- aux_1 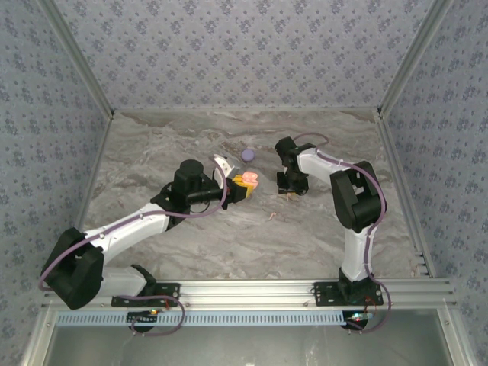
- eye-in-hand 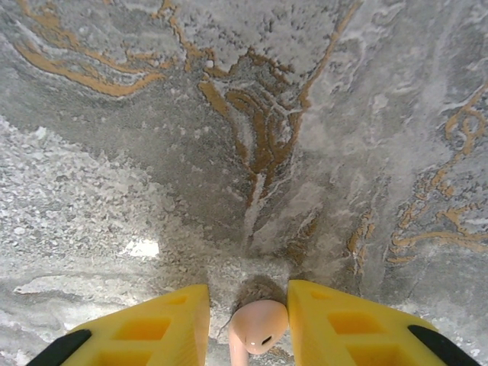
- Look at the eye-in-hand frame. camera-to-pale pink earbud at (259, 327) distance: 8.9 cm
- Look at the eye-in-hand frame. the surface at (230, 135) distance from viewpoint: 7.6 cm
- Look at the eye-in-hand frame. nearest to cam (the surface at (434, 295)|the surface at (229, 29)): the surface at (229, 29)
